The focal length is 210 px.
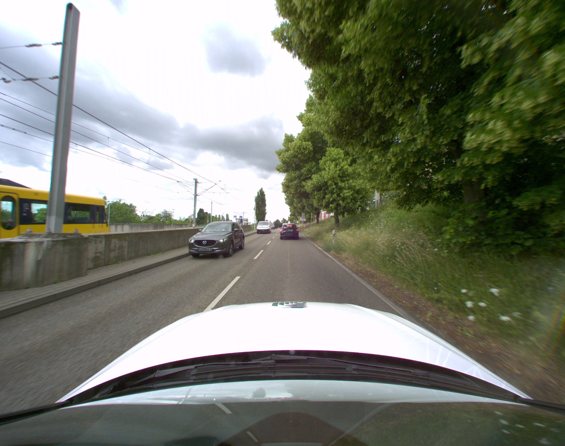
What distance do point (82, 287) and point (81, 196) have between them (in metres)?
11.1

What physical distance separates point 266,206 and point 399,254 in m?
58.6

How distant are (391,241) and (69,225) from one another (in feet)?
54.3

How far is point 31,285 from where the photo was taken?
4.68m

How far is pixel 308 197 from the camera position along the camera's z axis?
20.9 m

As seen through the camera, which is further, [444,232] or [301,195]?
[301,195]

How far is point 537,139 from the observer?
220cm

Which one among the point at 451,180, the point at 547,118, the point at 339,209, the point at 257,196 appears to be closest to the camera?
the point at 547,118

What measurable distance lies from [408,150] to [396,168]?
67cm

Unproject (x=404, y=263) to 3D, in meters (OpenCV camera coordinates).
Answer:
(3.12, 1.09, 5.58)

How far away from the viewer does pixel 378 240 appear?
786 centimetres

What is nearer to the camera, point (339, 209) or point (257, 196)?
point (339, 209)

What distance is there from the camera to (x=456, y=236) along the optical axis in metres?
5.07

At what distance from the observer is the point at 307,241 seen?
17427 millimetres

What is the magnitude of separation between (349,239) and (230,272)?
5.97 m

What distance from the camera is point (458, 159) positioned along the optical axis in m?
3.34

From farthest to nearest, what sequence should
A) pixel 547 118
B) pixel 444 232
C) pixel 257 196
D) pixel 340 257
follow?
pixel 257 196
pixel 340 257
pixel 444 232
pixel 547 118

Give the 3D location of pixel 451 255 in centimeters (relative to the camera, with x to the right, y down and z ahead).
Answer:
(366, 74, 468)

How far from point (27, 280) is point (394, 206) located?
9907 millimetres

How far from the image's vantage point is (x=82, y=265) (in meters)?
5.65

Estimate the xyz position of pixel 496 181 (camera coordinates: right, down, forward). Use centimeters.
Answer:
(414, -78, 417)

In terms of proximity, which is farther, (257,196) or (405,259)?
(257,196)

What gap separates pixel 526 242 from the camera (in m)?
4.02
